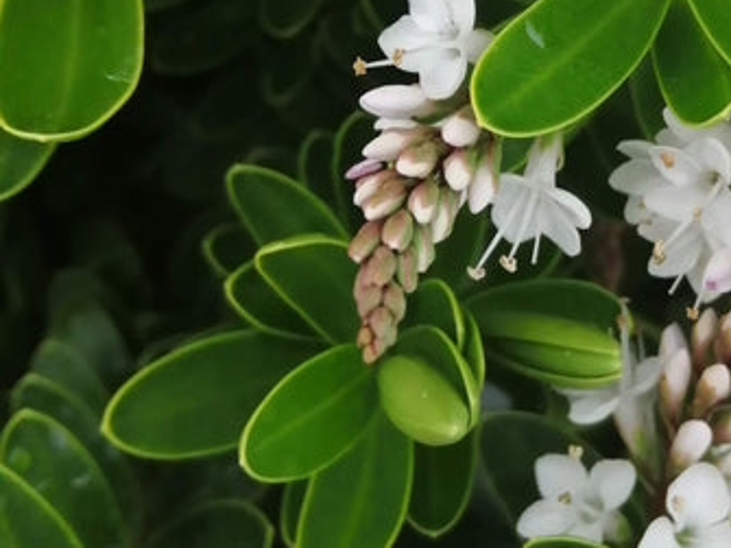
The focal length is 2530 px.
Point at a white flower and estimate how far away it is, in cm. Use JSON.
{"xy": [535, 208], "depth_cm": 34.7}
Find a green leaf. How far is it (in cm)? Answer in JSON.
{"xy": [199, 394], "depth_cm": 36.4}
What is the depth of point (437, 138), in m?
0.319
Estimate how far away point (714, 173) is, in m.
0.343
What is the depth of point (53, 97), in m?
0.332
